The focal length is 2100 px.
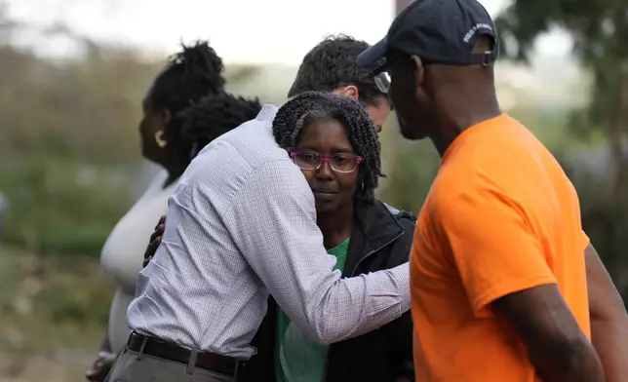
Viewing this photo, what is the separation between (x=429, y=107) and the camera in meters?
4.19

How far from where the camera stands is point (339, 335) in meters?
5.02

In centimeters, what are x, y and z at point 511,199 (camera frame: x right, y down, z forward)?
(35, 1, 377)

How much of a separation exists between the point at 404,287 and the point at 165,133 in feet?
9.05

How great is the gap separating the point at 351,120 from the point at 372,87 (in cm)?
84

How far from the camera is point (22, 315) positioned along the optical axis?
19.2m

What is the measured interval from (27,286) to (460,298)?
1654cm

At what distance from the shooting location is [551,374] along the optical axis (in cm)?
390

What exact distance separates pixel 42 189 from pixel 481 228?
17.2 metres

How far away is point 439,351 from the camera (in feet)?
13.5

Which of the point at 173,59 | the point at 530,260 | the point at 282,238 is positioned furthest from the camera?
the point at 173,59

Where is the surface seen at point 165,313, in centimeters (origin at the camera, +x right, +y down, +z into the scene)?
(-37, 31, 525)

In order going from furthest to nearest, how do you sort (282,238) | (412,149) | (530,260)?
1. (412,149)
2. (282,238)
3. (530,260)

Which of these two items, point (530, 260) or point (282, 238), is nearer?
point (530, 260)

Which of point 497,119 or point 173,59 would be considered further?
point 173,59

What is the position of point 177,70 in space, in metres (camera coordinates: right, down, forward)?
(-0.51, -0.45, 7.90)

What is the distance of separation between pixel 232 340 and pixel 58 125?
49.9 ft

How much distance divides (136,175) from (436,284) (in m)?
16.3

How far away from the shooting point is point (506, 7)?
47.4 ft

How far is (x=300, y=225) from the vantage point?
5002 millimetres

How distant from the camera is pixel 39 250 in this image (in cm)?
2120

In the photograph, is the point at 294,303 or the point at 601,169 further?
the point at 601,169

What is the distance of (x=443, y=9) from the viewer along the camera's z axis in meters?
4.24
